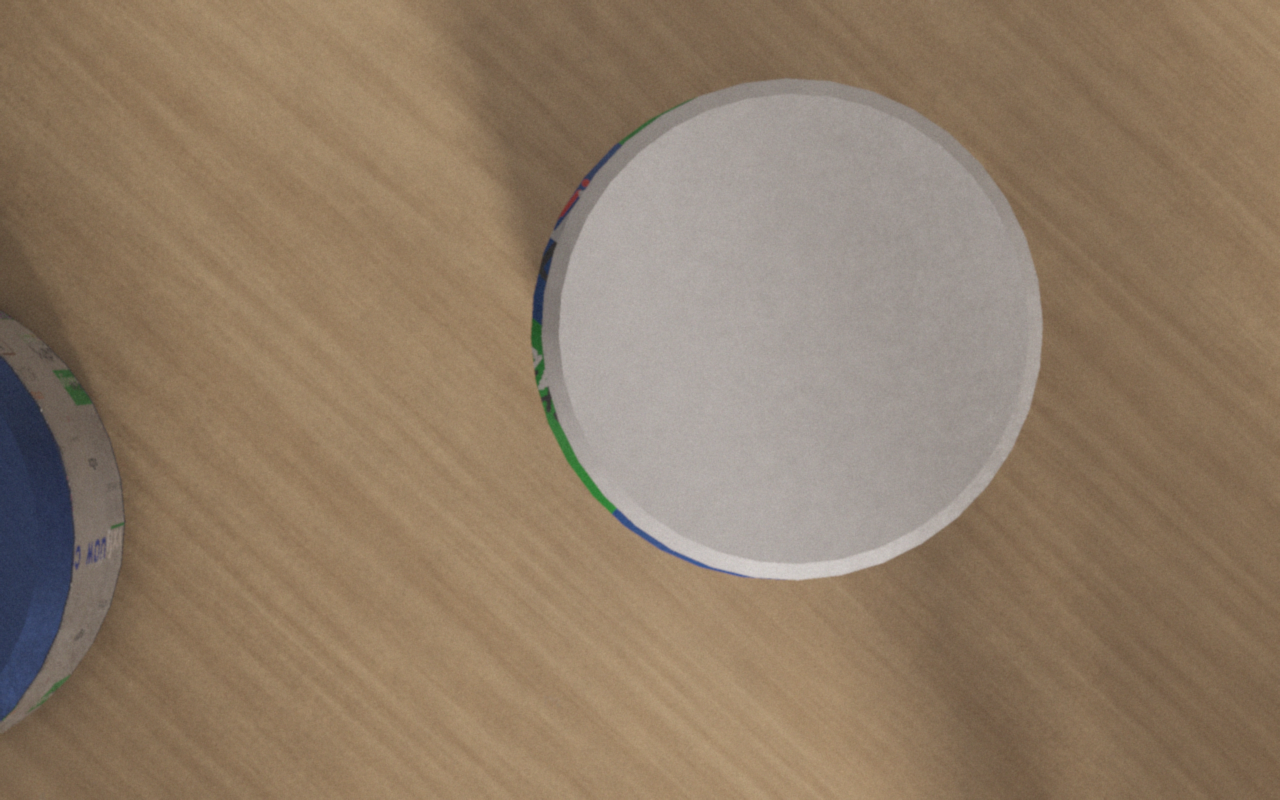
Input: which is nearer, point (x=76, y=454) or point (x=598, y=379)
Tell me briefly.
Output: Point (x=598, y=379).
Input: Which object lies further away from the lens, the jar at pixel (x=786, y=330) or point (x=59, y=649)? Answer in a sentence.
Output: That would be point (x=59, y=649).
Input: Please tell me the depth of point (x=713, y=412) as seen from the camera. [centimetres] Answer in a sentence.
Output: The camera is 18.5 cm from point (x=713, y=412).
Input: Depth of point (x=658, y=545) from the viewer? [centimetres] Tell me briefly.
Output: Maybe 20.6 cm.
Input: What distance is point (x=949, y=292) from the camera at? [centimetres] Tell me briefly.
Output: Roughly 18.5 cm from the viewpoint.
Input: How far does point (x=929, y=445) lie from the point of view of this shot? [centimetres] Tell me briefly.
Output: 18.6 cm from the camera.
Input: Kindly provide the distance between point (x=658, y=545) and the jar at pixel (x=786, y=330). [centimetres] Tell me briefly.
Output: roughly 3.5 cm
